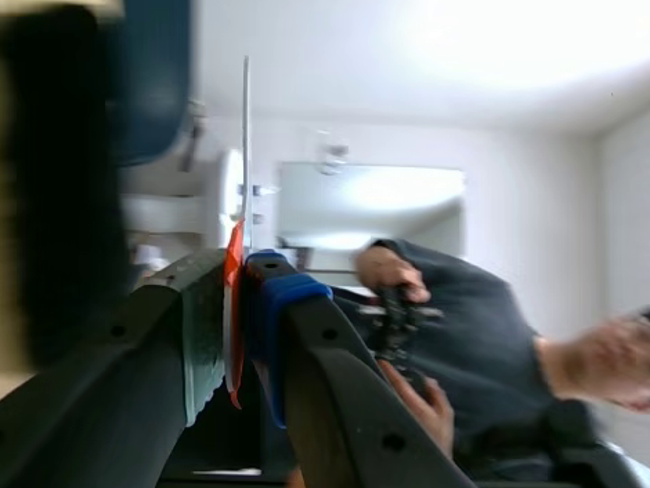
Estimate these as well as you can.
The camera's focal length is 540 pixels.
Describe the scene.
Two dark gripper fingers, one with a blue band, hold a thin object with a red or orange part in the foreground. Behind them, a person in a dark top handles a black device in a room with white walls. The view looks turned sideways, and a large blurry dark shape is at the left.
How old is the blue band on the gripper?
The photo can't tell how old the blue band is.
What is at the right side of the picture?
It is a person in dark clothing, seen sideways and holding a black device.
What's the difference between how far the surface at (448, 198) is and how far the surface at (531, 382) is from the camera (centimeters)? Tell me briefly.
by 185 centimetres
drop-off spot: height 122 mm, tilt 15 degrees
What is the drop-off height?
122 mm
